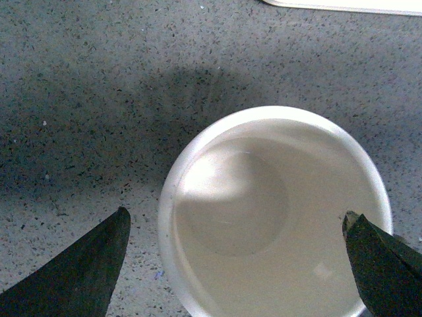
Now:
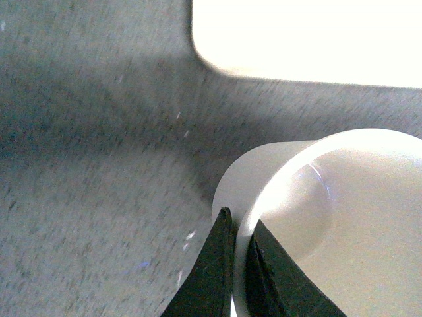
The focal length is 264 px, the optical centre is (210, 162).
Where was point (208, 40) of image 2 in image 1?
out of view
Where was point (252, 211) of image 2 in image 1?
moved
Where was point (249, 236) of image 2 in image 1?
on the gripper
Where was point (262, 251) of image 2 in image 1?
on the gripper
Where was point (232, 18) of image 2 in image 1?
out of view
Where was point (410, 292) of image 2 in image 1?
out of view
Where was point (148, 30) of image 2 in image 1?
out of view
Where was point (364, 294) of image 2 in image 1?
out of view
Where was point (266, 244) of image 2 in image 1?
on the gripper
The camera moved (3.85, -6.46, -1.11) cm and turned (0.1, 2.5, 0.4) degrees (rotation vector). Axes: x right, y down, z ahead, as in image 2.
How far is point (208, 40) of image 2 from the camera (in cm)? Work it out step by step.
Same point in image 1: out of view, so can't triangulate
Depth ~ 20.6 cm
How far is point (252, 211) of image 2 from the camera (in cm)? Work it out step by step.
Same point in image 1: it moved, so can't triangulate
Depth ~ 8.0 cm
